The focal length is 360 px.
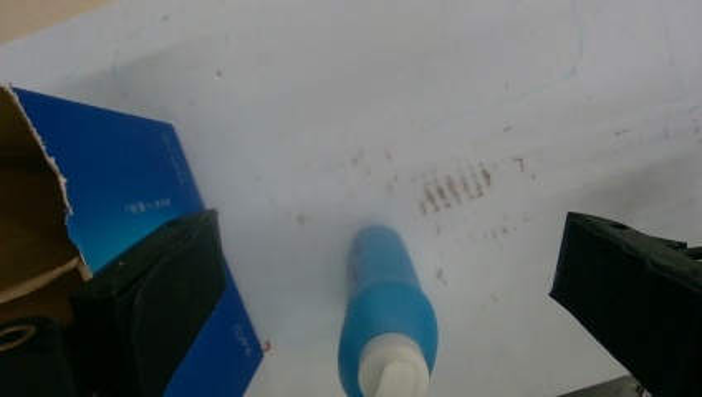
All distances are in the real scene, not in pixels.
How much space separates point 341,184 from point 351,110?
0.070m

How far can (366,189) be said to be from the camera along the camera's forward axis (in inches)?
13.42

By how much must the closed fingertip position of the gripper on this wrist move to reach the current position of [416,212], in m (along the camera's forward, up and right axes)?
(0.230, -0.007, 0.053)

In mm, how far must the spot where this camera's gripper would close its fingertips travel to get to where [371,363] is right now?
84

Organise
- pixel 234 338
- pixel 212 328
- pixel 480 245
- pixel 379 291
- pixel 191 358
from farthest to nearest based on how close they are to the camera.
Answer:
pixel 480 245 > pixel 234 338 > pixel 212 328 > pixel 191 358 > pixel 379 291

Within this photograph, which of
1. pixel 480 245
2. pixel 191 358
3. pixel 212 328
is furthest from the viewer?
pixel 480 245

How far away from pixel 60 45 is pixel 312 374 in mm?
399

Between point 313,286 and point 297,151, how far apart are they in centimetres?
13.3

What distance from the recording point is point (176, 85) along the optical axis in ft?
1.095

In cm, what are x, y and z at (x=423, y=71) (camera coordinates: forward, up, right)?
(32.7, 11.5, 6.7)

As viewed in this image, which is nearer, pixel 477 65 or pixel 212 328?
pixel 212 328

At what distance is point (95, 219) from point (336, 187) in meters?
0.193

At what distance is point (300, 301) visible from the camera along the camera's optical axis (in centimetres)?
35.5

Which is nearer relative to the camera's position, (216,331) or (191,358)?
(191,358)

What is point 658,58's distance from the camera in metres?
0.321

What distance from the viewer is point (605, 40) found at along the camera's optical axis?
32.0cm

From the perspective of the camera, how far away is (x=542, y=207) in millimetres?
338

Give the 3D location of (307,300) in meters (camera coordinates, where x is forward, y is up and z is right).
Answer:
(0.355, -0.102, -0.042)

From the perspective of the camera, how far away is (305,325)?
35.8 centimetres

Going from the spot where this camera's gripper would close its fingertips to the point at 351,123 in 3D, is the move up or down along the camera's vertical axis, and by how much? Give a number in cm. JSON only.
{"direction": "up", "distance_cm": 7.6}

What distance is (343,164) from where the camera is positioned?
1.111ft

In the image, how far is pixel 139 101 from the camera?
13.21 inches

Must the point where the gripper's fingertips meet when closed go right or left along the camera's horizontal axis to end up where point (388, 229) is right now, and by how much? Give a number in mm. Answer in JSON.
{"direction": "right", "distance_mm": 27}

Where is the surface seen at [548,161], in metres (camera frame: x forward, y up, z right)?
(0.333, 0.034, 0.186)

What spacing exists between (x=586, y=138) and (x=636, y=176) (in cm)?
6.1

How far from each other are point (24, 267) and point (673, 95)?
1.809 feet

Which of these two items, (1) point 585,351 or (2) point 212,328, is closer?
(2) point 212,328
